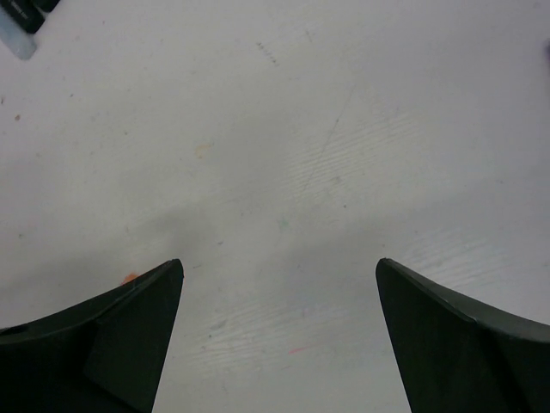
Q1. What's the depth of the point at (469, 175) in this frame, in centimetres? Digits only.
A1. 26.4

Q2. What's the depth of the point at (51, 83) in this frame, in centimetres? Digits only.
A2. 34.4

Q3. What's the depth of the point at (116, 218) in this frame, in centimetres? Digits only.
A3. 33.3

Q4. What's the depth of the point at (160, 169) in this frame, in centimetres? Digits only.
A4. 32.1

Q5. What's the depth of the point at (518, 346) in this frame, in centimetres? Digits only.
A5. 6.1

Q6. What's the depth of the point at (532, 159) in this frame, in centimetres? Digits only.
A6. 25.4

